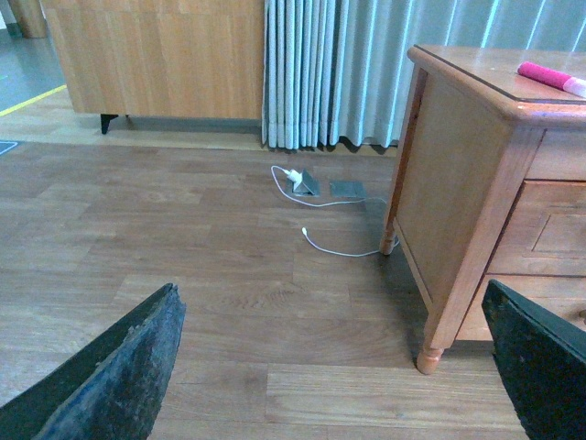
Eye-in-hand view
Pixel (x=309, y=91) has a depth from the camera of 1.4 meters.
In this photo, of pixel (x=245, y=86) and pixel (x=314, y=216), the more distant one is pixel (x=245, y=86).
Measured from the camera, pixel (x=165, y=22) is 1.4 meters away.
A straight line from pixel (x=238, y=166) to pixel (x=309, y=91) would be 0.4 meters long.
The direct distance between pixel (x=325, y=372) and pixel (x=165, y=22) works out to 1.4 meters.
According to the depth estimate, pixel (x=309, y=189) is 1.3 meters from the camera.
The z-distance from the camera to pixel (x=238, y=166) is 1.4 meters.
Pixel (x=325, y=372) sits 0.7 meters from the camera.
